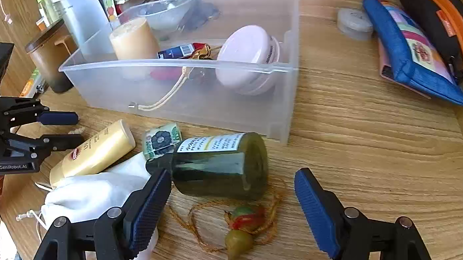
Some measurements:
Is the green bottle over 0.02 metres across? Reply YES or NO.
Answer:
YES
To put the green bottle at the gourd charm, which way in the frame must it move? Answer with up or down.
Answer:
Down
